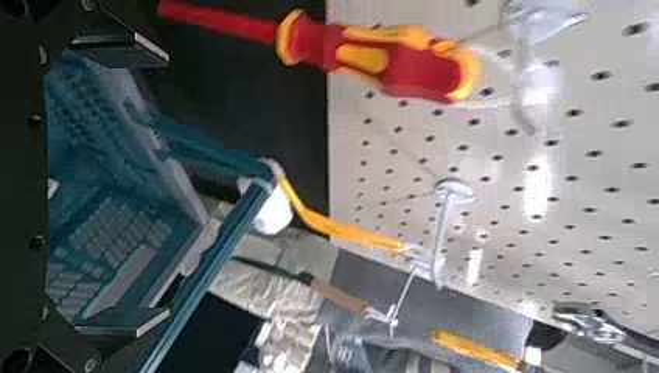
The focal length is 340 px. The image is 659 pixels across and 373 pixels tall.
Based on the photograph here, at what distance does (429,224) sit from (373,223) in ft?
0.249

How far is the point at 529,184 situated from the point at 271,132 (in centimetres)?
27.9

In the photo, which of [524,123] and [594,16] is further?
[594,16]

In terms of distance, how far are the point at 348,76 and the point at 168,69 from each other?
233 millimetres

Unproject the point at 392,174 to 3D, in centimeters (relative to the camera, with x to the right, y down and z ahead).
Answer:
(6.3, -1.6, 35.3)

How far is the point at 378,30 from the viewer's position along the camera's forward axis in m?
0.160

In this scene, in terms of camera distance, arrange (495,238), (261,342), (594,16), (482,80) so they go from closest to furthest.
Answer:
1. (594,16)
2. (482,80)
3. (495,238)
4. (261,342)

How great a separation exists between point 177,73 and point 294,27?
0.895 feet

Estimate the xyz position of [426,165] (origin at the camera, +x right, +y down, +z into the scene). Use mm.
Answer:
(91, -24, 323)

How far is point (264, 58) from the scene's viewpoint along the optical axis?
1.055 feet

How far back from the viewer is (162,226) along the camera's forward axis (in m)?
0.387

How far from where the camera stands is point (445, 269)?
0.457m

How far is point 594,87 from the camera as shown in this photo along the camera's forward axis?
212 mm

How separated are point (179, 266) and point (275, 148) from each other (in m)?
0.179

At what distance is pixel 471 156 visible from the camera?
0.960ft

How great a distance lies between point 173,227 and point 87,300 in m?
0.105

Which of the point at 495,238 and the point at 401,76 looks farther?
the point at 495,238

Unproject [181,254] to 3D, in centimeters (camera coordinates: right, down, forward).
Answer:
(-16.5, 7.0, 36.8)

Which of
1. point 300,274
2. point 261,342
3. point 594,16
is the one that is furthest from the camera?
point 261,342

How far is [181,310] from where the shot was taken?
18.7 cm

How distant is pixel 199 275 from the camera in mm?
199

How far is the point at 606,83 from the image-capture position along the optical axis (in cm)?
20.8

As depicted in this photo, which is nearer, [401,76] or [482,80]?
[401,76]
